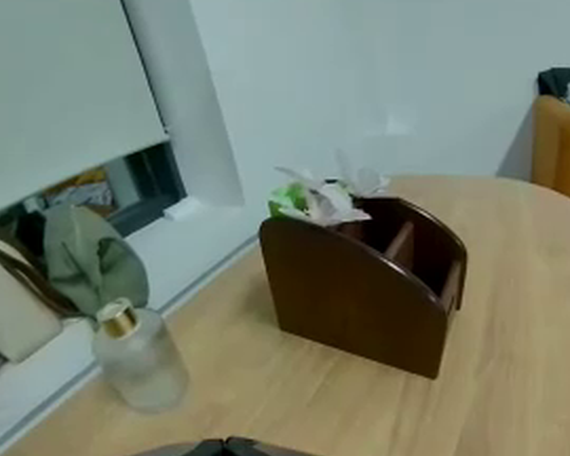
measured depth of the spot at pixel (172, 182) (cm)	101
spatial distance the bottle @ (138, 359) to the spot at pixel (127, 172) (cm)	101
sensor-to-spot at pixel (254, 136) distance (cm)	91
